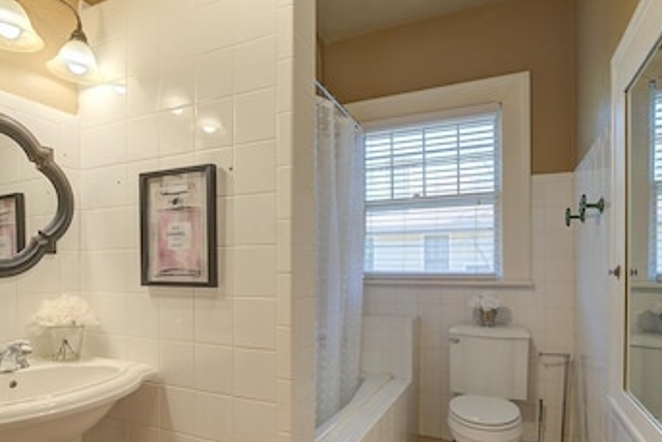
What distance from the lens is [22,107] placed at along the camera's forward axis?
1490 mm

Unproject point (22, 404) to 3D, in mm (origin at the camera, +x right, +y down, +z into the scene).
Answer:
(-767, 457, 960)

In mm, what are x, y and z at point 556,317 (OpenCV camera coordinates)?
(1341, 604, 2618)

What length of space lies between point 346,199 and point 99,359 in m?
1.42

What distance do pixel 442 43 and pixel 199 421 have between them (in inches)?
108

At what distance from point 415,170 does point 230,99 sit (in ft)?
6.10

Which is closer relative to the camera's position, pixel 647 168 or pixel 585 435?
pixel 647 168

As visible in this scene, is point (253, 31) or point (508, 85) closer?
point (253, 31)

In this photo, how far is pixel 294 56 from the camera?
4.39 feet

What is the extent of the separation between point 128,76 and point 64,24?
0.35 metres

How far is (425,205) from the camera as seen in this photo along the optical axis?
9.78ft

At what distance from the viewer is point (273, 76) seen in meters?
1.34

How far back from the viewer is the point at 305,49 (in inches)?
56.6

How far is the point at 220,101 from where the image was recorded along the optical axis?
4.65 ft

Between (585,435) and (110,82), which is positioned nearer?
(110,82)

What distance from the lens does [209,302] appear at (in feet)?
4.50

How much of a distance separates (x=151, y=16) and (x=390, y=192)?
1.89 metres

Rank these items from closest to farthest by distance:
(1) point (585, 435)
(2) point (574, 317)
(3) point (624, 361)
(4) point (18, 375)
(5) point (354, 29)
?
(4) point (18, 375) < (3) point (624, 361) < (1) point (585, 435) < (2) point (574, 317) < (5) point (354, 29)

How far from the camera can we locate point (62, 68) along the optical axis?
1.53 meters

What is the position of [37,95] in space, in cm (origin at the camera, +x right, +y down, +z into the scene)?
(-108, -44, 156)

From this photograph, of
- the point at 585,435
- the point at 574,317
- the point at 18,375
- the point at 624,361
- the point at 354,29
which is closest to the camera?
the point at 18,375

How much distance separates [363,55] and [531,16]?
1.05 meters

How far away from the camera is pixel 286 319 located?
125 centimetres
